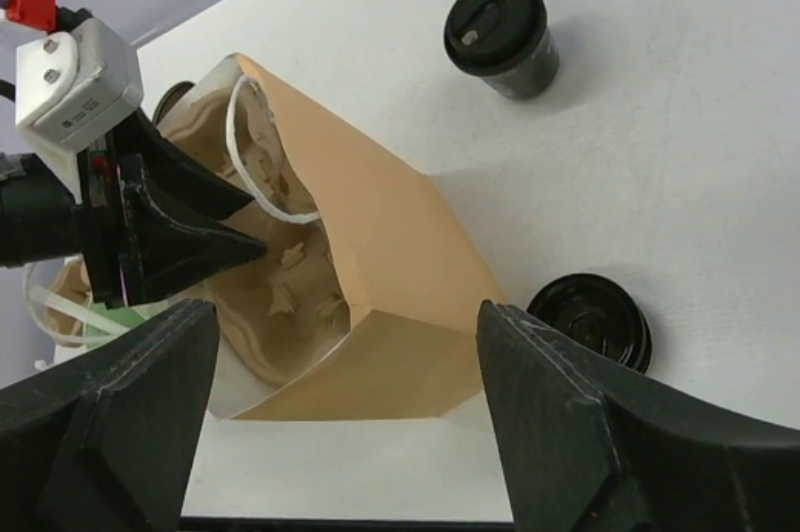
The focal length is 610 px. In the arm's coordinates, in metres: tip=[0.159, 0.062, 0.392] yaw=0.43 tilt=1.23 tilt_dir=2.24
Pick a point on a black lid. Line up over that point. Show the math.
Black lid: at (585, 305)
Spot straight below the gripper: (629, 355)
Offset right in the picture ≈ -0.018 m
Offset up in the picture ≈ 0.035 m
Picture right, in the arm's axes = (cos(yaw), sin(yaw)) = (cos(0.43), sin(0.43)) = (0.909, 0.417)
Picture up, in the arm's axes = (-sin(yaw), cos(yaw)) = (-0.417, 0.909)
Move = offset right × picture right + offset up × picture up = -0.018 × (0.909, 0.417) + 0.035 × (-0.417, 0.909) = (-0.031, 0.024) m
Goal = tip + move = (0.159, 0.062) + (-0.031, 0.024) = (0.128, 0.086) m
Distance to move = √((-0.031)² + 0.024²) = 0.039 m
Already lined up (within 0.02 m)? 0.039 ≥ 0.02, so no
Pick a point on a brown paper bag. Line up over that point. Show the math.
Brown paper bag: at (414, 280)
Spot straight below the gripper: (629, 355)
Offset right in the picture ≈ -0.089 m
Offset up in the picture ≈ 0.040 m
Picture right, in the arm's axes = (cos(yaw), sin(yaw)) = (cos(0.43), sin(0.43)) = (0.909, 0.417)
Picture up, in the arm's axes = (-sin(yaw), cos(yaw)) = (-0.417, 0.909)
Move = offset right × picture right + offset up × picture up = -0.089 × (0.909, 0.417) + 0.040 × (-0.417, 0.909) = (-0.098, -0.001) m
Goal = tip + move = (0.159, 0.062) + (-0.098, -0.001) = (0.061, 0.061) m
Distance to move = √((-0.098)² + (-0.001)²) = 0.098 m
Already lined up (within 0.02 m)? 0.098 ≥ 0.02, so no
